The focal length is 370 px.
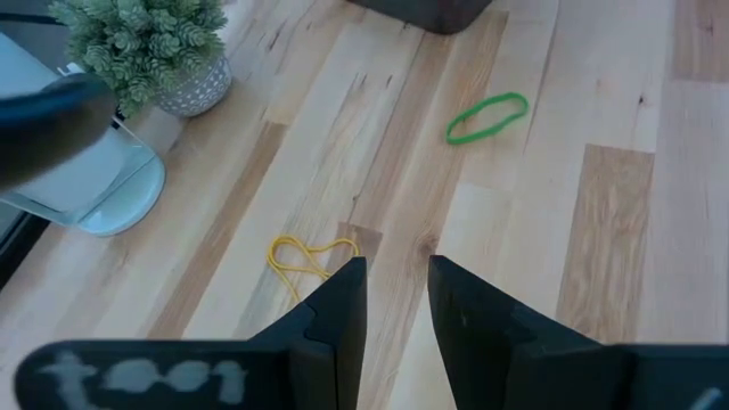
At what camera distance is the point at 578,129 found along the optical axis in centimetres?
29.2

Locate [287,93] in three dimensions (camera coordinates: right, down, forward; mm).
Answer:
(-84, -122, 390)

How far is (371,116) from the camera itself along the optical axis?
13.71 inches

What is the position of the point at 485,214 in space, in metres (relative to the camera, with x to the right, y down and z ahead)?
(0.090, 0.004, 0.280)

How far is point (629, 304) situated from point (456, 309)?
21.3 cm

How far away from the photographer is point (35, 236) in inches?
15.17

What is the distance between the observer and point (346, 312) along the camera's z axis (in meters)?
0.071

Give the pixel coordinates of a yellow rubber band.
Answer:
(304, 256)

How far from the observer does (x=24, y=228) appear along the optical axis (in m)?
0.376

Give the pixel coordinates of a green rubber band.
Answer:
(488, 117)

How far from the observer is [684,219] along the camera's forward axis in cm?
24.5

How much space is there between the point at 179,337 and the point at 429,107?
292 mm

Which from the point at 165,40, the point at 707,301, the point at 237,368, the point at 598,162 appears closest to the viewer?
the point at 237,368

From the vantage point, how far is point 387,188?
31.0 cm

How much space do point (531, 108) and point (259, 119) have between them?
0.860ft

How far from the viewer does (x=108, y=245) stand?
36.0cm

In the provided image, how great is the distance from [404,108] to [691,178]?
0.223 meters

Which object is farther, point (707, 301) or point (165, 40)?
point (165, 40)

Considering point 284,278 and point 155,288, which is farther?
point 155,288
